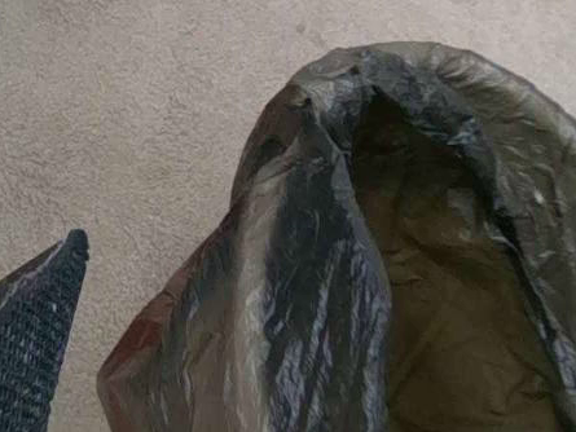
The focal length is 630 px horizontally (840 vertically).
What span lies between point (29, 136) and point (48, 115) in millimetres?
20

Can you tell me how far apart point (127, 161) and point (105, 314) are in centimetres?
9.9

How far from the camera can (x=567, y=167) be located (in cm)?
30.8

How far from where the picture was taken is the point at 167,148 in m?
0.51

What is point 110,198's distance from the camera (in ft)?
1.55

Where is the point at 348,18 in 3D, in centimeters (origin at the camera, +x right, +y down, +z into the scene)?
(6.4, -15.8, 67.5)

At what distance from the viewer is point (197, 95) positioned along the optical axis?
0.55 metres

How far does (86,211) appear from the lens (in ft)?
1.51

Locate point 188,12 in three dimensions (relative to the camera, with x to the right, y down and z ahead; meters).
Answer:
(-0.092, -0.140, 0.576)

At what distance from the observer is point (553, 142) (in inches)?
12.03

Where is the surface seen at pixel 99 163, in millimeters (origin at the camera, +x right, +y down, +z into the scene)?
(-144, -30, 480)

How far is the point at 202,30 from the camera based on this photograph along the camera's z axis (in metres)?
0.58

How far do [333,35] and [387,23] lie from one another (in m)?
0.08

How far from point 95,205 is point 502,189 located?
291 millimetres

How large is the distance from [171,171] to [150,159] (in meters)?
0.02

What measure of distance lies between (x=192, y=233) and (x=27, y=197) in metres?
0.12

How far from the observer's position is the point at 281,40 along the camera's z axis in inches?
24.24

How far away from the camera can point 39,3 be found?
1.654 feet
